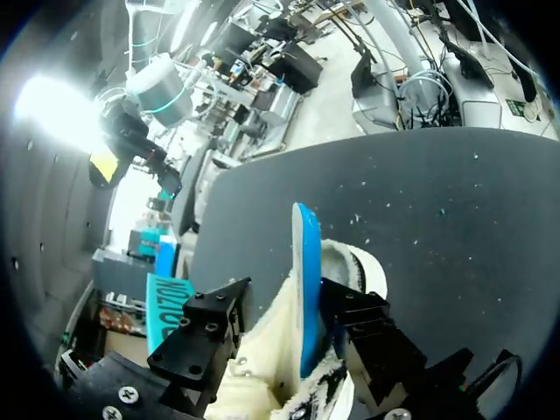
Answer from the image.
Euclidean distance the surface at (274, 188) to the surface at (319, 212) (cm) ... 11.4
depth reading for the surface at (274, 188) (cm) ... 30.6
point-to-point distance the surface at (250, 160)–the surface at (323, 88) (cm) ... 124.4
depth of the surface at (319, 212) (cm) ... 21.7
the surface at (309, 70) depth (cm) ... 157.9
